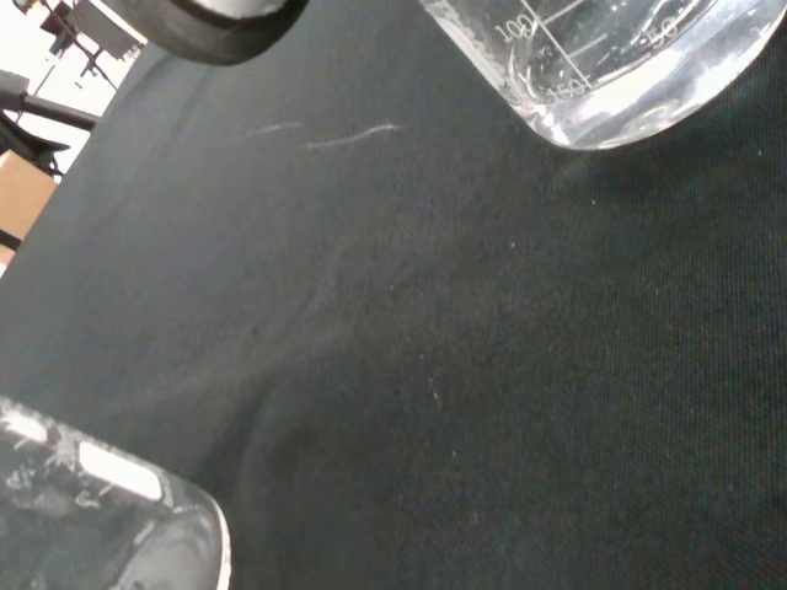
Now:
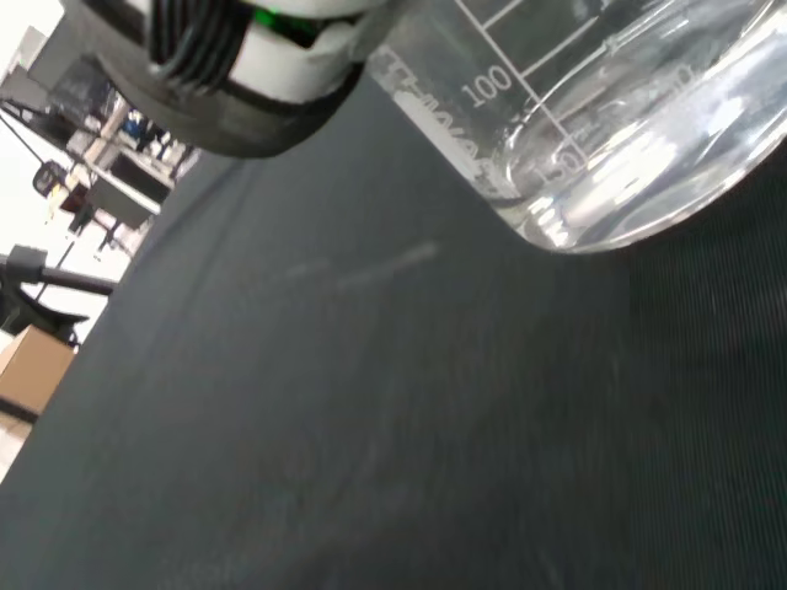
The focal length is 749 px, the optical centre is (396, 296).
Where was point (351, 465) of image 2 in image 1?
[298, 306]
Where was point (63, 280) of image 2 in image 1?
[44, 110]
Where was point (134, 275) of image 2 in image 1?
[114, 115]
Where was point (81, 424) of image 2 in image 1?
[63, 252]
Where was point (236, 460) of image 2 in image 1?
[204, 295]
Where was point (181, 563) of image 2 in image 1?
[151, 376]
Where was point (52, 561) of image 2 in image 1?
[36, 370]
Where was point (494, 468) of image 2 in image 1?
[408, 316]
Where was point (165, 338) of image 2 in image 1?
[144, 179]
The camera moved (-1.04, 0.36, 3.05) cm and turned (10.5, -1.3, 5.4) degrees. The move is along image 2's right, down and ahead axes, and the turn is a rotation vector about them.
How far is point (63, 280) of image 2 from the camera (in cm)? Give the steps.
In image 1: (44, 110)
Lens distortion: small
Corrected for the turn = (44, 110) rotated by (-10.5, 1.3, -5.4) degrees = (64, 284)
Disparity in y = 284 - 280 = 4 px, too small to triangulate
Depth by eye ≈ 74.9 cm
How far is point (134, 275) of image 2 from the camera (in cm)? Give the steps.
In image 1: (114, 115)
Lens distortion: small
Corrected for the turn = (114, 115) rotated by (-10.5, 1.3, -5.4) degrees = (131, 282)
Disparity in y = 282 - 275 = 7 px, too small to triangulate
Depth by eye ≈ 65.6 cm
